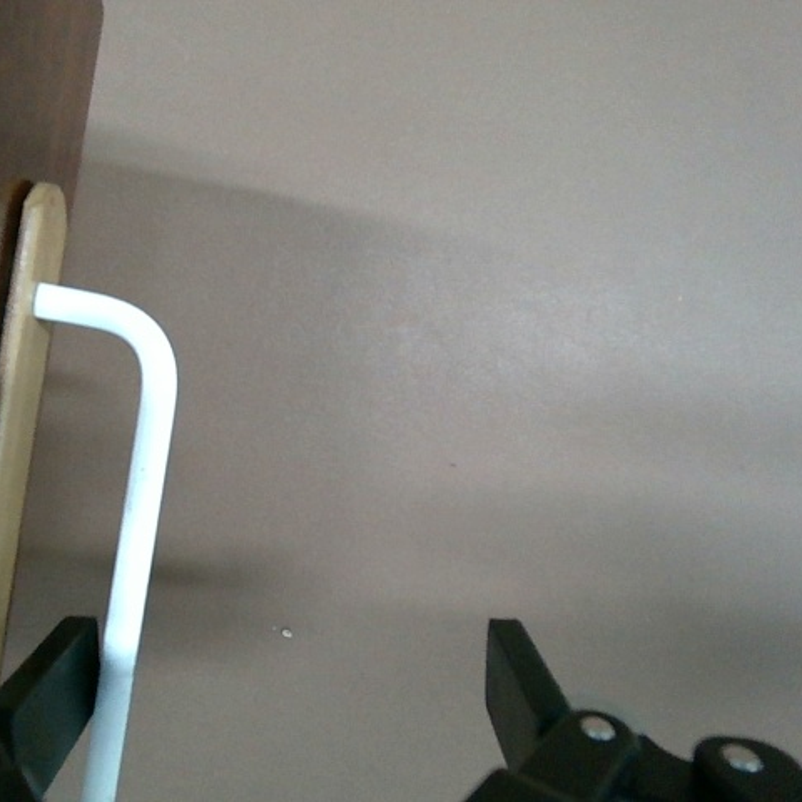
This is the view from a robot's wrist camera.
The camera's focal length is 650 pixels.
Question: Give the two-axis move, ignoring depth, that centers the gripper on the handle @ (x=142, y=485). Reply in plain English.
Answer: Jog 2.8 centimeters to the left and 5.0 centimeters up.

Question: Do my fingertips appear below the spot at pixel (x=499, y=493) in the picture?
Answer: Yes.

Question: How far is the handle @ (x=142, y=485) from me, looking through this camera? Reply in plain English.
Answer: 12.8 centimeters, roughly.

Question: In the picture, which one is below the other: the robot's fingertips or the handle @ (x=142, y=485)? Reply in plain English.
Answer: The robot's fingertips appear below the handle @ (x=142, y=485) in the picture.

